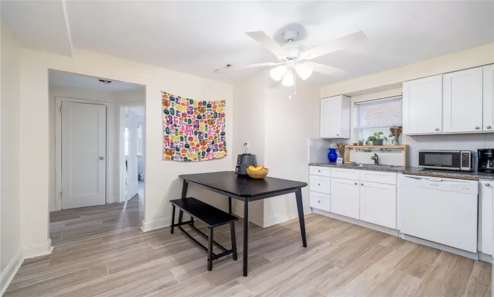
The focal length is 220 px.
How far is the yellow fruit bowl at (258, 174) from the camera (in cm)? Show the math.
Opposite edges: (246, 173), (268, 172)
Physical size: about 26.0 cm
Size in pixels = sqrt((268 - 246)^2 + (173 - 172)^2) = 22 px
Distance = focal length * physical size / size in pixels = 220 * 26.0 / 22 = 260.0 cm
